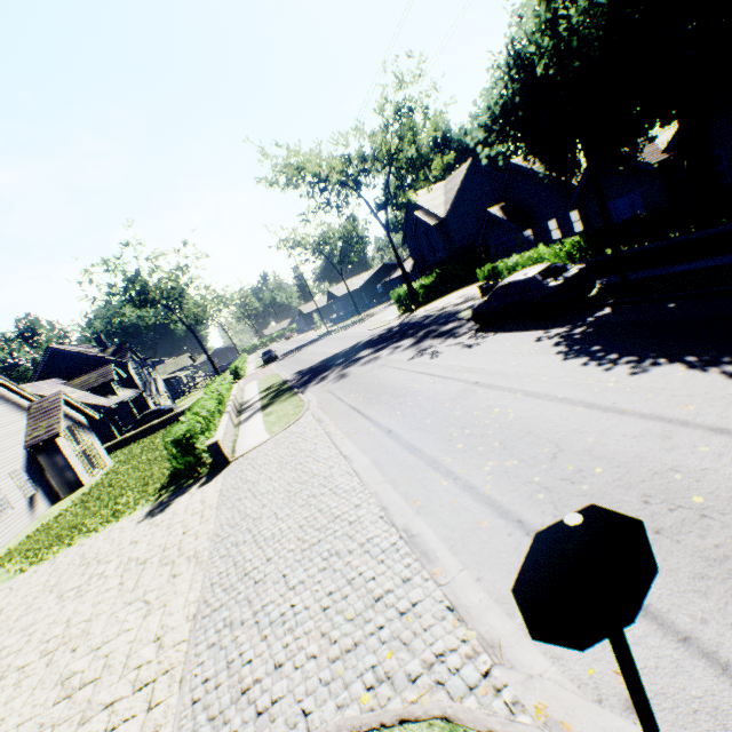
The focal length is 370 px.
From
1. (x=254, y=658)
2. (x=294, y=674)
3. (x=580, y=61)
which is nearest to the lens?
(x=294, y=674)

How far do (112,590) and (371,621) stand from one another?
254 inches

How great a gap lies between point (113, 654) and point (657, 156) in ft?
91.6

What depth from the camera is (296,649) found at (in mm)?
4145

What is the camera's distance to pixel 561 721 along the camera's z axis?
8.67 feet

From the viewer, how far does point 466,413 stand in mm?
8188

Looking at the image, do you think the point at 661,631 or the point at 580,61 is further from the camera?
the point at 580,61

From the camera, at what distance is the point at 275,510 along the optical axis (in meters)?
7.60

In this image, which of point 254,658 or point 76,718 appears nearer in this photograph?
point 254,658

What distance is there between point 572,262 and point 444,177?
61.8 m

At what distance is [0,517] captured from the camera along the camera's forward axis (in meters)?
15.5

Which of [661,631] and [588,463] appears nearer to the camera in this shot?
[661,631]

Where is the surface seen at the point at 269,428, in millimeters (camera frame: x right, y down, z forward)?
(-3777, 2436, 14305)

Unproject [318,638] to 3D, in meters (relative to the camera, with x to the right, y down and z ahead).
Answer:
(-0.54, 3.09, 4.15)

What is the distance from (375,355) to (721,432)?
52.7 feet

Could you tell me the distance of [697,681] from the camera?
2541 mm

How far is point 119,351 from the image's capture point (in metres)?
40.2

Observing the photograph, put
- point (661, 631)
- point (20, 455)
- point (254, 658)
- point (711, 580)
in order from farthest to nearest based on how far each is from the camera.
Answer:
point (20, 455), point (254, 658), point (711, 580), point (661, 631)

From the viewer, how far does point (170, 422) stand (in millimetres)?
29844

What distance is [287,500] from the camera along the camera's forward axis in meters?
7.77

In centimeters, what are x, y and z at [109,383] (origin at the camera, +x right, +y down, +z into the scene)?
(-2363, 163, 3369)

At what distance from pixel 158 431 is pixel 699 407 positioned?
32.2 meters

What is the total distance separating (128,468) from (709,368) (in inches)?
903
